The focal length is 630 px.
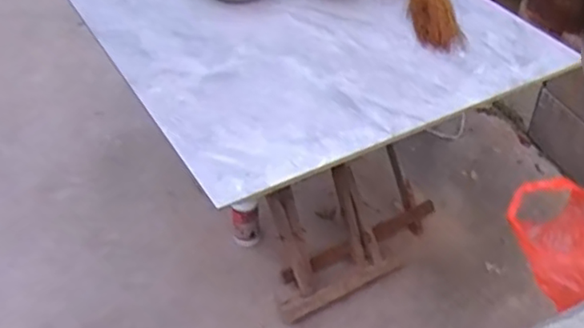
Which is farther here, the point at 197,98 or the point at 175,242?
the point at 175,242

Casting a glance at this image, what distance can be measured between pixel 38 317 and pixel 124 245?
23.6 cm

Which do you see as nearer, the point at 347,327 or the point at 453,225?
the point at 347,327

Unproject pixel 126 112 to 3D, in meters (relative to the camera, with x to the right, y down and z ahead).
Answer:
(-0.450, -0.142, 1.813)

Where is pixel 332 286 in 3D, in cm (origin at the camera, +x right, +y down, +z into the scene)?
(8.8, 26.5, 138.0)

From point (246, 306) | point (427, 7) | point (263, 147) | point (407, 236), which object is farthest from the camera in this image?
point (407, 236)

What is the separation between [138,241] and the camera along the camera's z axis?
153.8cm

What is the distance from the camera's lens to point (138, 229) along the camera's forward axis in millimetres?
1555

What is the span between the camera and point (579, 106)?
1.58m

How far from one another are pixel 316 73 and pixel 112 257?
67.7cm

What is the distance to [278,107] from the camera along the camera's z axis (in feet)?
3.53

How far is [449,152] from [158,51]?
38.31 inches

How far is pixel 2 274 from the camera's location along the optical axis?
4.623ft

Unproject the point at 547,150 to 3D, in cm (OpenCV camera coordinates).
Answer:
(73.6, -4.0, 175.6)

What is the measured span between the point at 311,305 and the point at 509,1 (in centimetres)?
124.8

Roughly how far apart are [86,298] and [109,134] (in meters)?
0.53

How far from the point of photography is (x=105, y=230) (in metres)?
1.54

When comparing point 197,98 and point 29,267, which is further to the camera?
point 29,267

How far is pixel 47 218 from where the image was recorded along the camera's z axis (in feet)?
5.06

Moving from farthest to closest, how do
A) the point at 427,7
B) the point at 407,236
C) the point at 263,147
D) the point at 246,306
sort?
the point at 407,236 → the point at 246,306 → the point at 427,7 → the point at 263,147

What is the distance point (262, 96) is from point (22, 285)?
2.299 feet

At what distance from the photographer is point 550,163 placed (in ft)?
5.87

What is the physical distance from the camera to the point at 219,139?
3.371 feet
